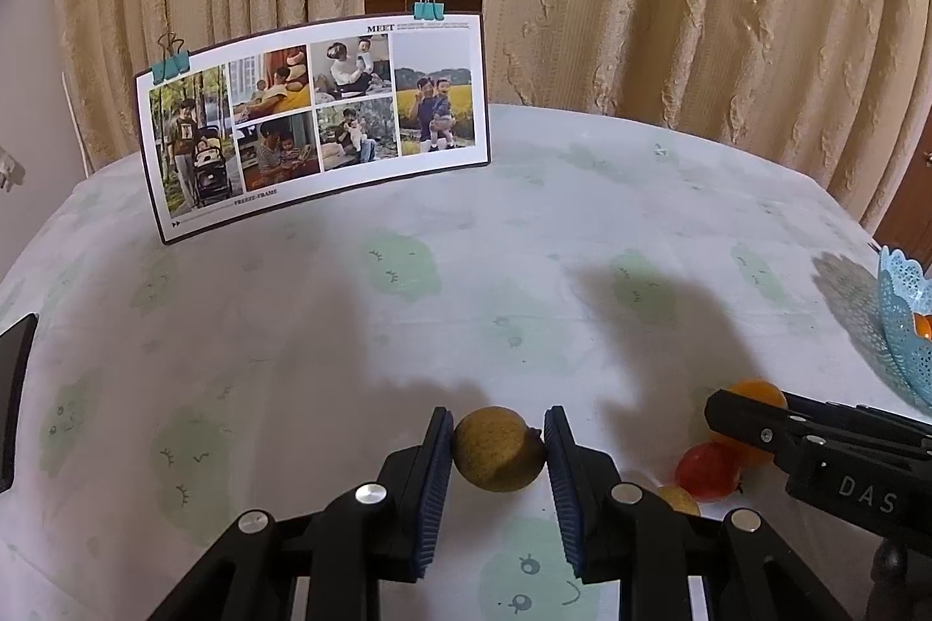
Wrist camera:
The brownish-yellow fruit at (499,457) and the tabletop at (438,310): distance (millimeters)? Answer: 120 mm.
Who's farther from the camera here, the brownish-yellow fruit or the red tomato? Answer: The red tomato.
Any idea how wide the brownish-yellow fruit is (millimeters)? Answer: 28 mm.
